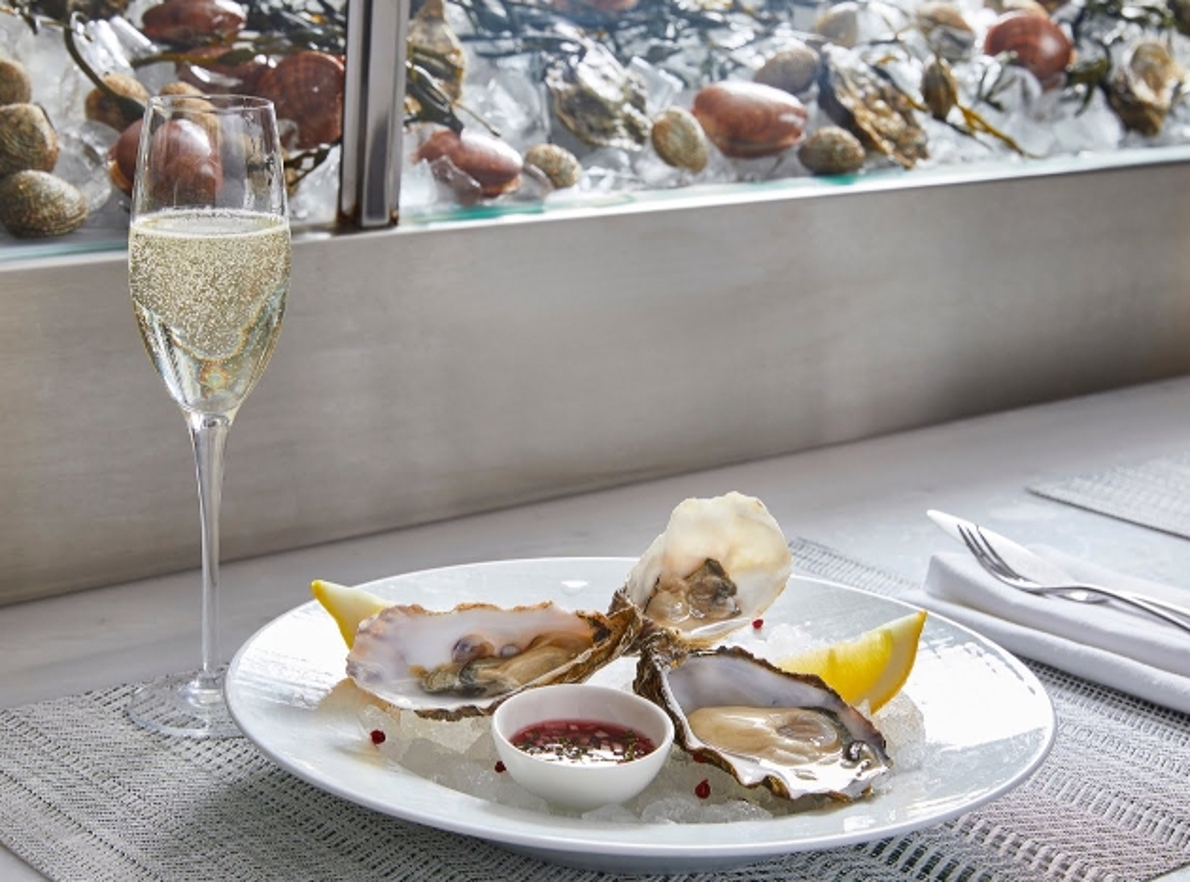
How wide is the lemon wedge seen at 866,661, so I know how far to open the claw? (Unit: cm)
Approx. 2.6cm.
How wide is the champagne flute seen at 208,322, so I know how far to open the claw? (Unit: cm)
Approx. 5.1cm.
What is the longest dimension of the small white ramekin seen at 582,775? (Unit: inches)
Approx. 2.2in.
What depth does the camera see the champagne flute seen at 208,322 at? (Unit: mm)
Approx. 909mm.
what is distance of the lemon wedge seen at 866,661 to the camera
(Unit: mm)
Approx. 878mm.
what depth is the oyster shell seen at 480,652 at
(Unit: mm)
Approx. 860mm.
